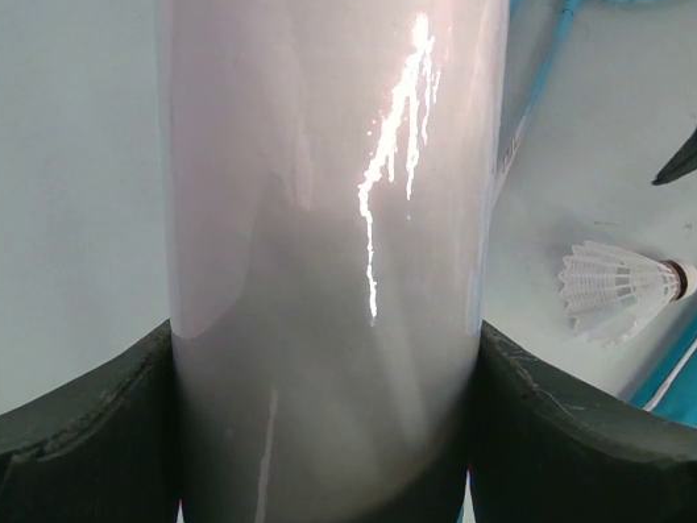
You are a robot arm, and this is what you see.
With equal real widths, which would appear wider in the image: the white feathered shuttlecock near [619, 285] or the long white tube near [332, 34]?
the long white tube
In photo terms, if a rope tied to the white feathered shuttlecock near [619, 285] is pulled rightwards, does the white feathered shuttlecock near [619, 285] move toward the centre or away from the centre?
away from the centre
For someone standing across from the camera and looking straight back at it, is the white feathered shuttlecock near [619, 285] to the right or left of the long white tube near [332, 34]?
left
In a nearest-first ordering of the long white tube near [332, 34] and the white feathered shuttlecock near [619, 285] by distance from the camera, would placing the white feathered shuttlecock near [619, 285] first be wrong or correct?
wrong
Turn the image upside down: which of the long white tube near [332, 34] or the white feathered shuttlecock near [619, 285] would now appear higher?
the white feathered shuttlecock
